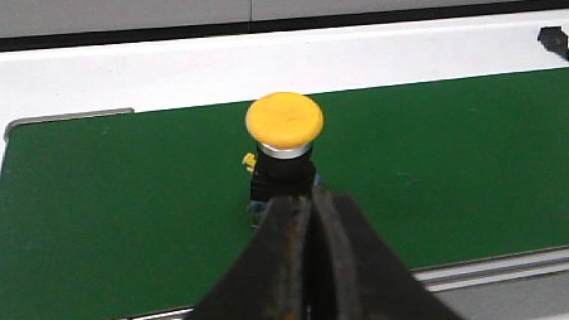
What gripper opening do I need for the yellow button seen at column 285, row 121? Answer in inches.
about 1.5 inches
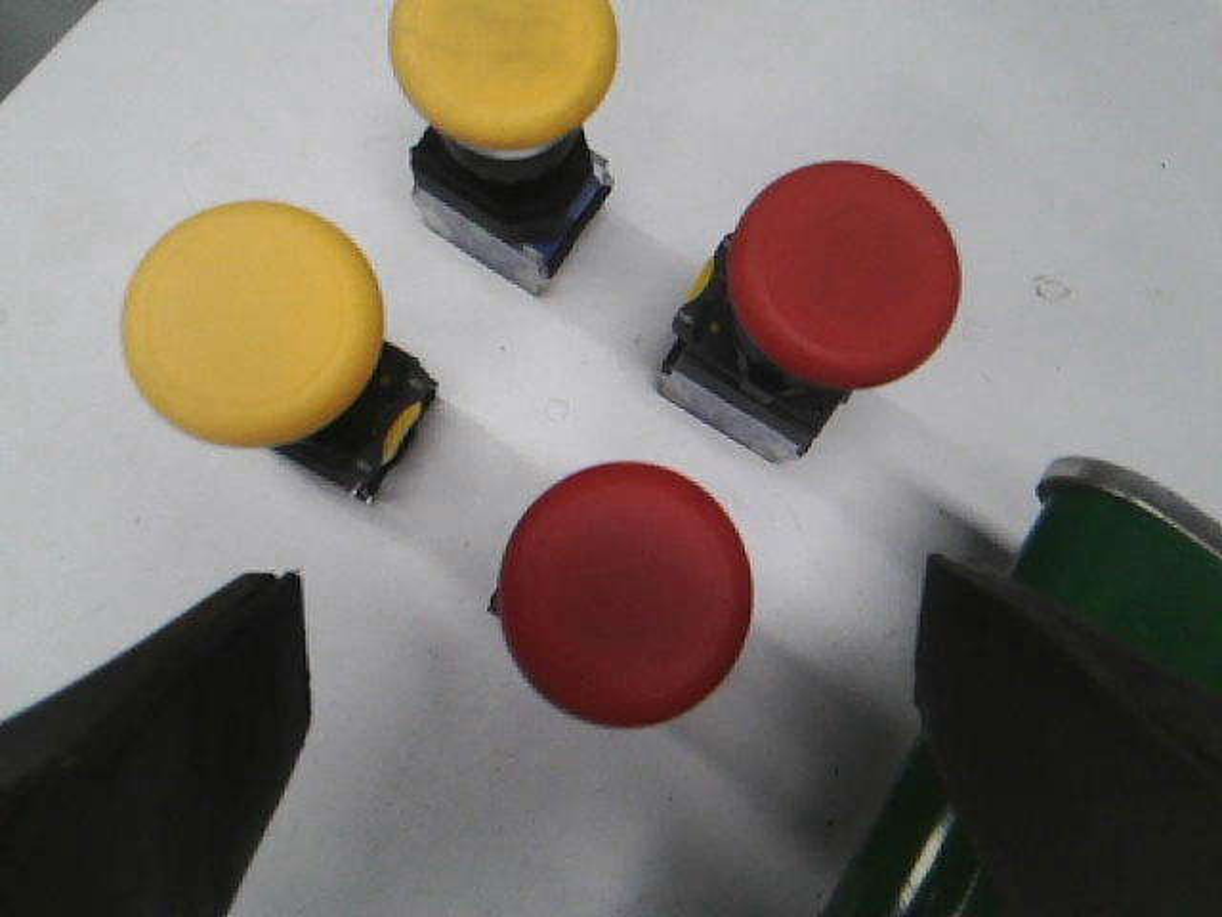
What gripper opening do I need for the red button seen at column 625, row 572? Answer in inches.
about 1.5 inches
